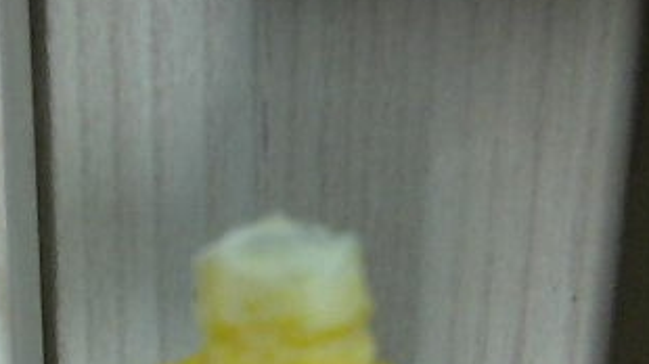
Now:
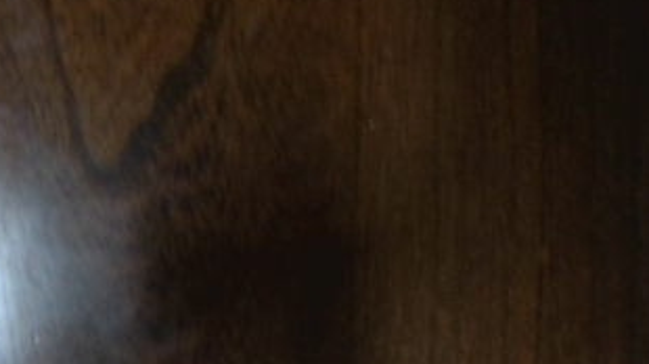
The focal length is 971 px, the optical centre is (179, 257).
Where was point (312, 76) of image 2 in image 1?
out of view
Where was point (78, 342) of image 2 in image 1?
out of view
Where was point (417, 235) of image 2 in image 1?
out of view
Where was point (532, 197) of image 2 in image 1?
out of view
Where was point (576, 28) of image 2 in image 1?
out of view
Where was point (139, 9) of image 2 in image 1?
out of view
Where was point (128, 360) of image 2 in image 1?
out of view
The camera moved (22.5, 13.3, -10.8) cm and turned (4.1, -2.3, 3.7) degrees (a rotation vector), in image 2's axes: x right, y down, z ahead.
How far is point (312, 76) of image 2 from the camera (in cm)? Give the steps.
In image 1: out of view, so can't triangulate
Depth ≈ 26.9 cm
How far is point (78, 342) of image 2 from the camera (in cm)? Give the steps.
In image 1: out of view, so can't triangulate
Depth ≈ 27.8 cm
